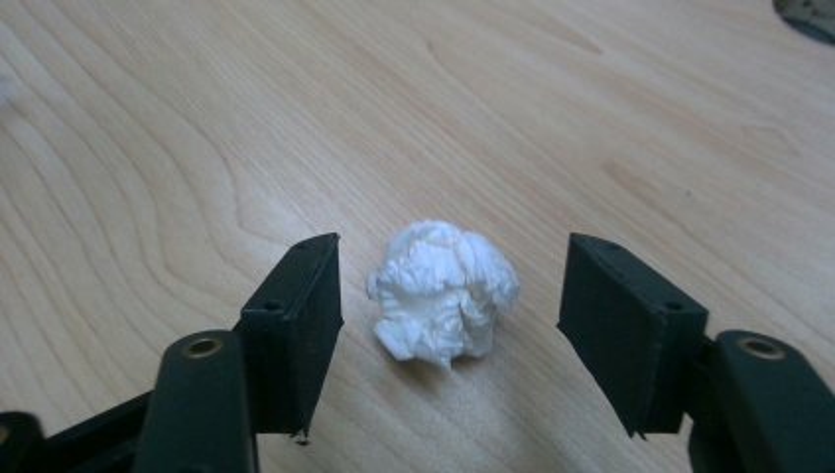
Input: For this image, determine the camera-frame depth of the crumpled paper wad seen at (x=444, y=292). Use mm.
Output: 99 mm
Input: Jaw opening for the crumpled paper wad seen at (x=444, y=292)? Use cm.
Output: 3 cm
